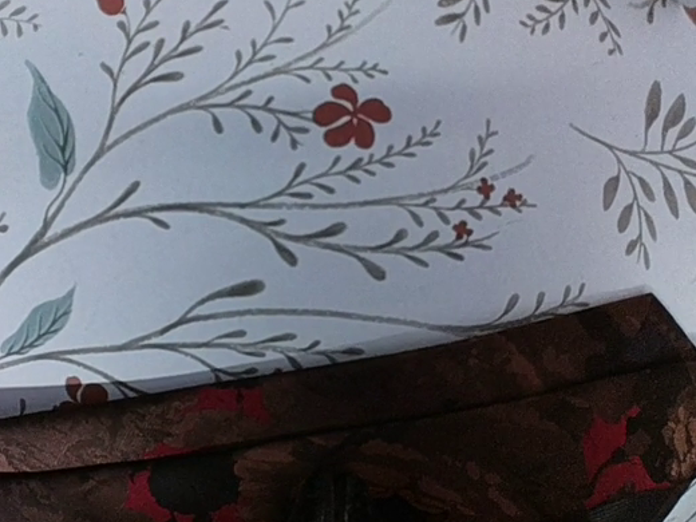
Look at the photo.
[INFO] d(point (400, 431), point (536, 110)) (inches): 2.9
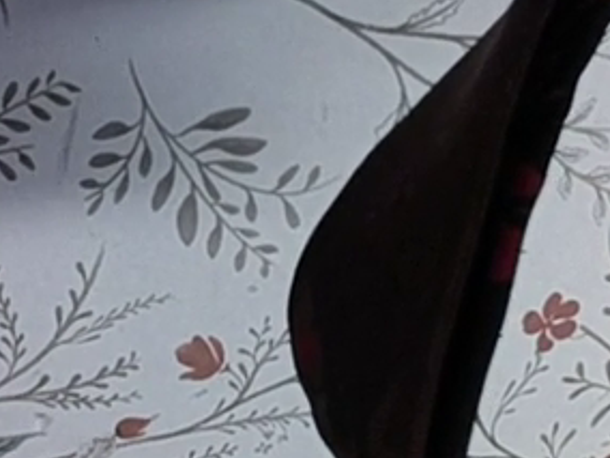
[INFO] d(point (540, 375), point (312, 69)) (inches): 4.5
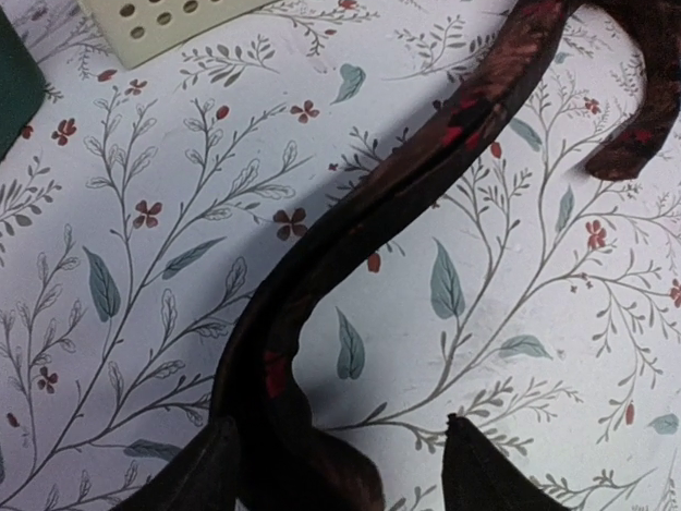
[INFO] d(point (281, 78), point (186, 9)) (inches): 2.5
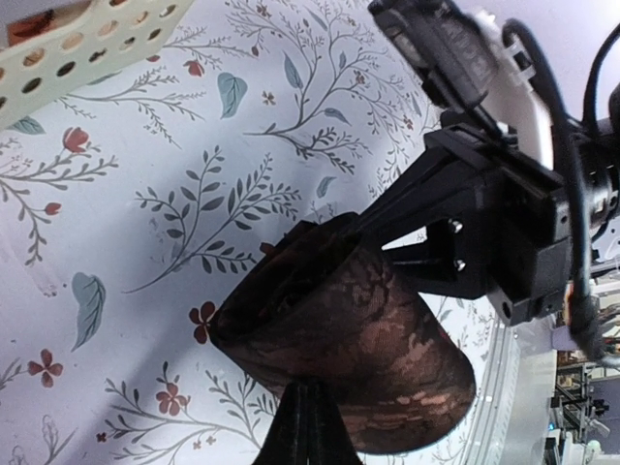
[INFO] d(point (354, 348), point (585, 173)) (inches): 5.3
